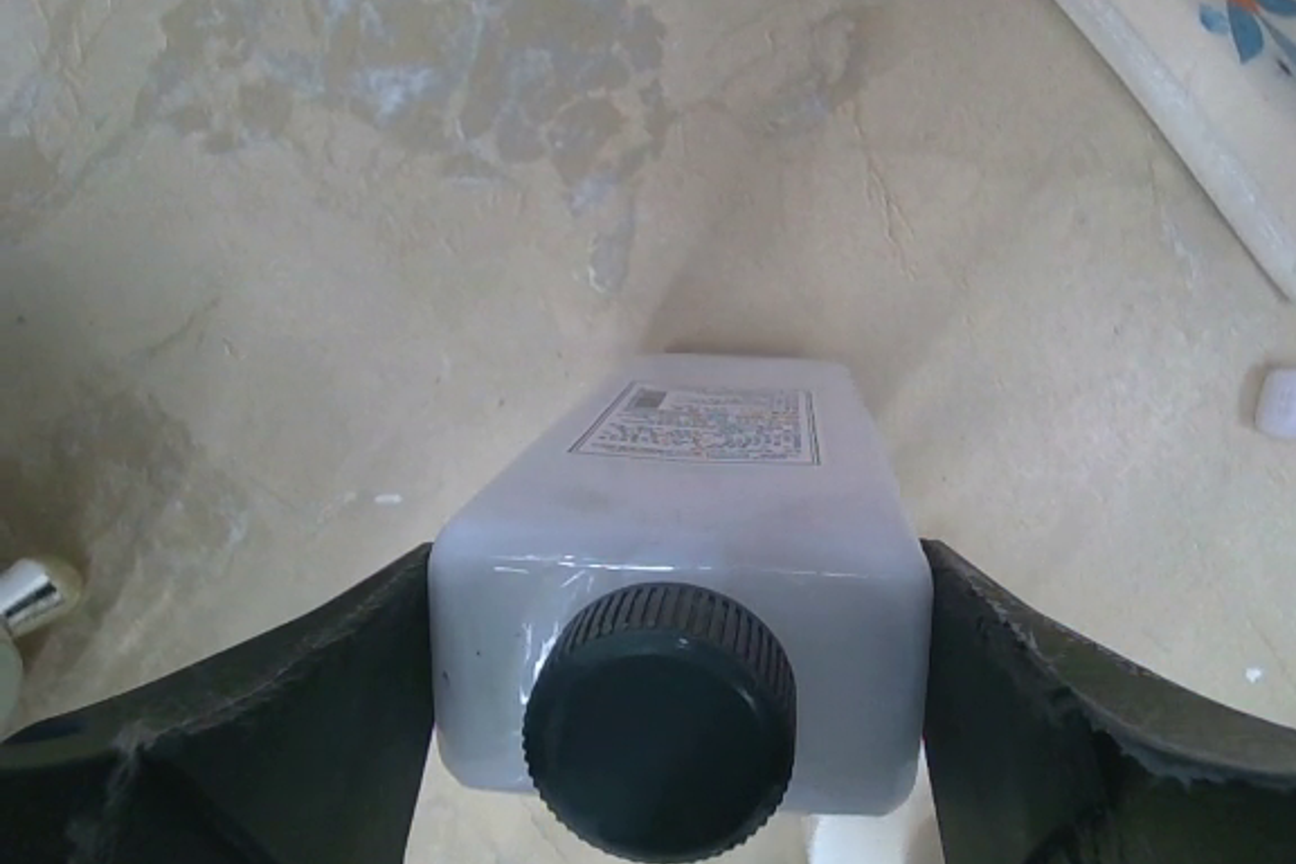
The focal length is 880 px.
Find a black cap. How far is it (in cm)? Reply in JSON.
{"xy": [662, 700], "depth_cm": 10.2}
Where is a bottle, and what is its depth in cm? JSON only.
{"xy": [682, 597], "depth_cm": 10.9}
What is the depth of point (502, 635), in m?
0.119
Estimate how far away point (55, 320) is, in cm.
29.8
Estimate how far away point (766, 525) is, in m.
0.122
